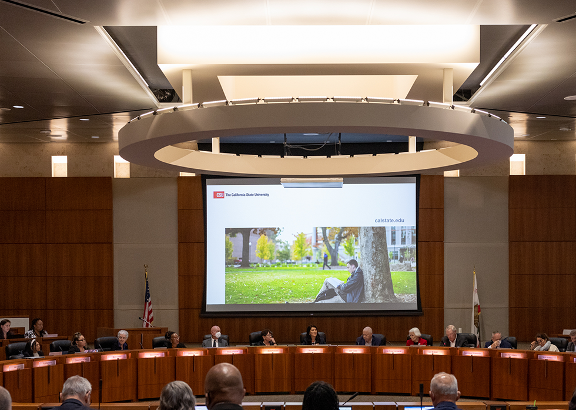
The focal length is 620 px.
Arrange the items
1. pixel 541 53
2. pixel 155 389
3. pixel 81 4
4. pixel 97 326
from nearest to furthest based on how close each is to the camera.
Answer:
pixel 81 4 < pixel 541 53 < pixel 155 389 < pixel 97 326

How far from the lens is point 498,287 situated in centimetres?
1431

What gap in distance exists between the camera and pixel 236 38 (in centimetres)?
762

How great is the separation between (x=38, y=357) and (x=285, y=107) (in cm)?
527

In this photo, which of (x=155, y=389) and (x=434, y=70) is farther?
(x=155, y=389)

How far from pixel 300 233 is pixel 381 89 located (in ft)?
20.2

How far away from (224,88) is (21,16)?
2742mm

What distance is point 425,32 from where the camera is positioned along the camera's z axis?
755 centimetres

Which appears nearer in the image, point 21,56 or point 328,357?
point 21,56

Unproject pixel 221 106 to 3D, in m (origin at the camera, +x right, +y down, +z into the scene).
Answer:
(-0.73, -1.07, 6.82)

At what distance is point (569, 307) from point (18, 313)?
1264 cm

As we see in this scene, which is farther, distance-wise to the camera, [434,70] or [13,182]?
[13,182]

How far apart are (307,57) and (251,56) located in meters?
0.68

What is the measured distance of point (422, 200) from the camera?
1427 cm

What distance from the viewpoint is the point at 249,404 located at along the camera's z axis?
5503mm

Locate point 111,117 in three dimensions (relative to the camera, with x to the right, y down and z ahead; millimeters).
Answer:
(-3284, -1620, 11682)

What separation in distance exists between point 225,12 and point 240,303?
888cm

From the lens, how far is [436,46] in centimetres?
759

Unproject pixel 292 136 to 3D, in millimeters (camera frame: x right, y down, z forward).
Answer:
(114, -1545, 13970)

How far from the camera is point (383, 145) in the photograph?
14.4 meters

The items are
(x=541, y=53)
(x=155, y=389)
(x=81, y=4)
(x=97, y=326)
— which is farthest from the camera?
(x=97, y=326)

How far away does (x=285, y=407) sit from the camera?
206 inches

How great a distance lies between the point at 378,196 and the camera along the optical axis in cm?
1406
